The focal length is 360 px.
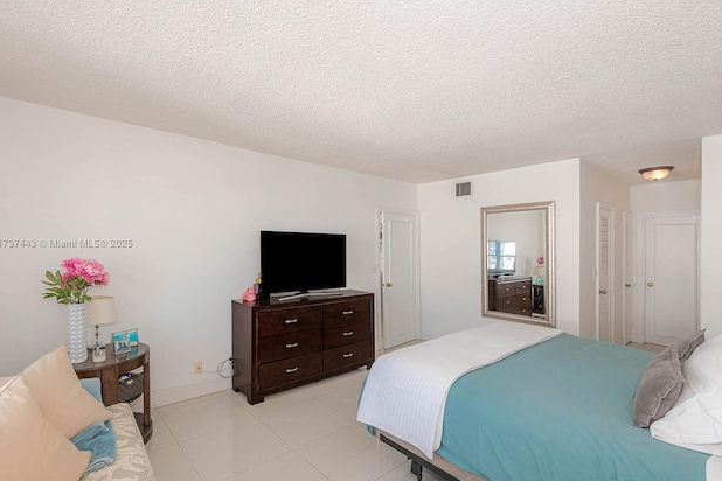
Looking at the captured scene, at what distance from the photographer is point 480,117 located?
9.28 ft

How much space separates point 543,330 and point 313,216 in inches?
106

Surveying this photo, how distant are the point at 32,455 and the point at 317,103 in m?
2.33

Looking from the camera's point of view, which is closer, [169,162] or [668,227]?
[169,162]

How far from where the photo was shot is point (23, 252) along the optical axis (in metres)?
2.58

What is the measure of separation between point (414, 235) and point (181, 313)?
3.42m

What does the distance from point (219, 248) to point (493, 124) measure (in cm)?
278

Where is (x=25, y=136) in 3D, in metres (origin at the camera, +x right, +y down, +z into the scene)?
(-2.44, -0.76, 2.58)

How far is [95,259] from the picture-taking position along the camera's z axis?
2.85 m

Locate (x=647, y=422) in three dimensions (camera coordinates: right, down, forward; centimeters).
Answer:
(122, 77, 153)

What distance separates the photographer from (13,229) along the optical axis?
254 cm

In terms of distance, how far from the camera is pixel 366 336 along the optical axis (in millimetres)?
4224

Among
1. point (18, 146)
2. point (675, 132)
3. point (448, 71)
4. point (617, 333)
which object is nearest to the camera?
point (448, 71)

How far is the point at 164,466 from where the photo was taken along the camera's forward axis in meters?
2.34

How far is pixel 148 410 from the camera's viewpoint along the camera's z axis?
2733 mm

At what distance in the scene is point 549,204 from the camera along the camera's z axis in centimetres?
426

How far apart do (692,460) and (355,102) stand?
250 cm

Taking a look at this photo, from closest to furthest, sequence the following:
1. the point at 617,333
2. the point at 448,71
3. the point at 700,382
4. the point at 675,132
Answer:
the point at 700,382 → the point at 448,71 → the point at 675,132 → the point at 617,333

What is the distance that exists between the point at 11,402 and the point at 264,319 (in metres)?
2.06

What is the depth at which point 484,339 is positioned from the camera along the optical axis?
2.91 m

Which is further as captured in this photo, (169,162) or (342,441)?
(169,162)

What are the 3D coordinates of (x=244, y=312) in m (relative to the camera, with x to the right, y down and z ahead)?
(-1.11, 0.69, 3.40)

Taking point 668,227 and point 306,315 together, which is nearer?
point 306,315
